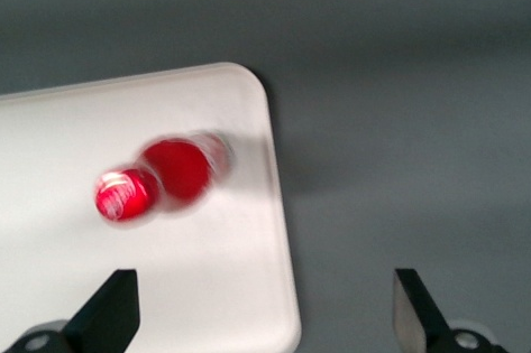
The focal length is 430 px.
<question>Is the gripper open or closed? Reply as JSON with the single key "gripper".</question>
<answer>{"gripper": "open"}</answer>
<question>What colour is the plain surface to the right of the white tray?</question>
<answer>Dark grey</answer>
<question>Robot, how far forward along the gripper's pointing direction is the coke bottle at (165, 176) from your fingertips, in mm?</question>
<answer>107 millimeters.</answer>
<question>On which side, left or right, of the fingers is the tray at (47, 230)?</question>
<answer>Left.</answer>
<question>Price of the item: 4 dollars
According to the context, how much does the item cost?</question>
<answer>4 dollars</answer>
<question>For the coke bottle at (165, 176), what's the left/right correction for the gripper, in mm?</question>
<answer>64 millimeters to the left.</answer>
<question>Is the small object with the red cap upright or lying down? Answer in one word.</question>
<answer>Lying</answer>
